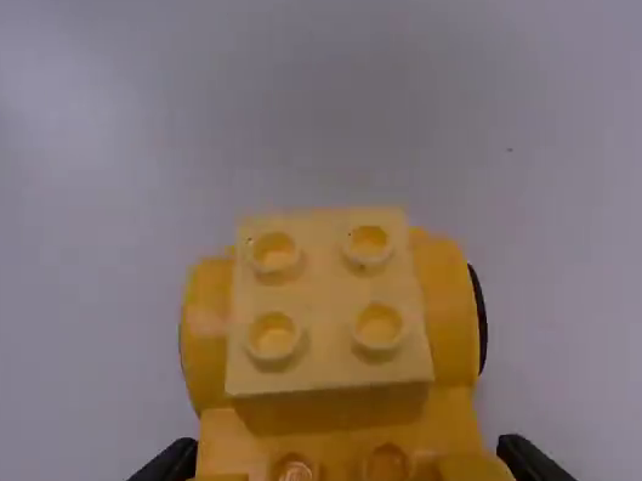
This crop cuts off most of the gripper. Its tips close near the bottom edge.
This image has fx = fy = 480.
Question: How far away is the pale yellow block at 325,346 from the hand's fingertips?
a. 0.073 metres
b. 0.156 metres
c. 0.034 metres
d. 0.016 metres
Answer: c. 0.034 metres

